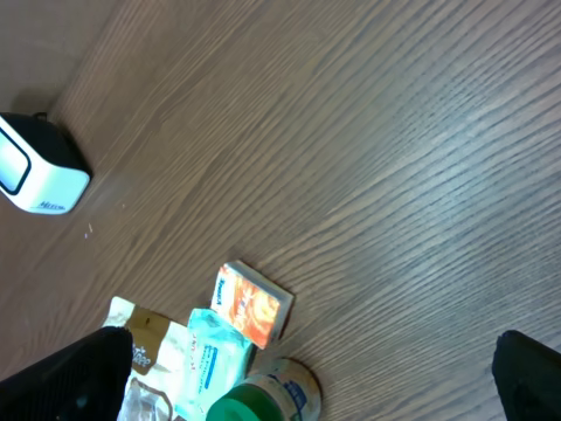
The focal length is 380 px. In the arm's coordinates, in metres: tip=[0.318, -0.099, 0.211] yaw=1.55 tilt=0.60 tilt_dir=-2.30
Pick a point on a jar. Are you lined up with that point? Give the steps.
Jar: at (277, 395)
Where the gripper would land if lowered vertically: (449, 241)
Error right in the image ≈ -0.123 m
Error up in the image ≈ -0.129 m
Image right, in the arm's axes = (cos(yaw), sin(yaw)) = (cos(1.55), sin(1.55)) = (0.021, 1.000)
Image up, in the arm's axes = (-sin(yaw), cos(yaw)) = (-1.000, 0.021)
Move = error right · image right + error up · image up = -0.123 · (0.021, 1.000) + (-0.129) · (-1.000, 0.021) = (0.126, -0.126) m
Goal = tip + move = (0.318, -0.099) + (0.126, -0.126) = (0.444, -0.225) m
Distance to move = √(0.126² + (-0.126)²) = 0.178 m
Lined up (within 0.02 m)? 0.178 ≥ 0.02, so no
